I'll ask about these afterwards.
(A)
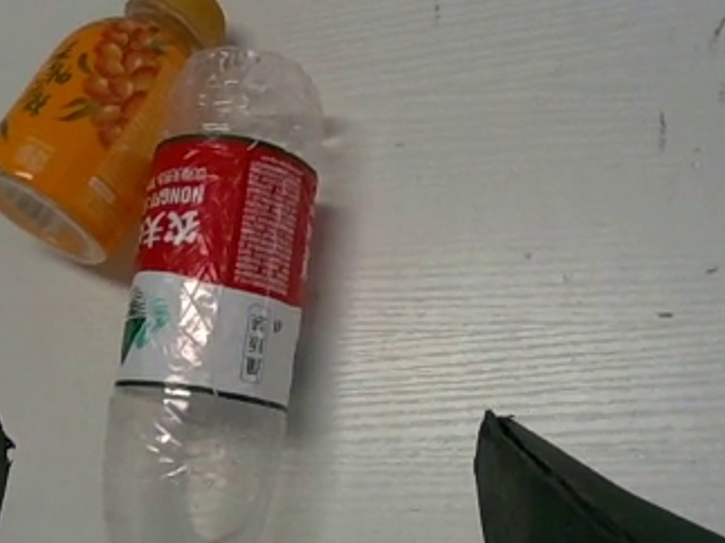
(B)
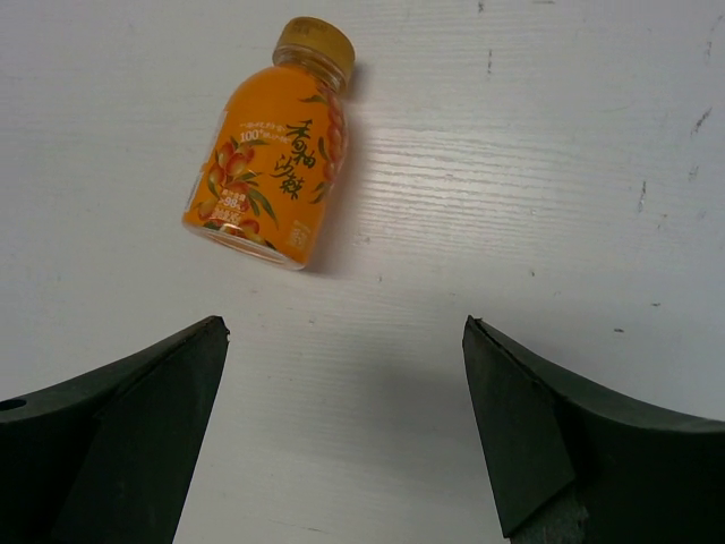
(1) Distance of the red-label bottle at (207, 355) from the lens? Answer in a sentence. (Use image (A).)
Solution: The camera is 294 mm from the red-label bottle at (207, 355).
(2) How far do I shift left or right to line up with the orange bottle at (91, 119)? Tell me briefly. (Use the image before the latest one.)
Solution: Roughly 64 mm left.
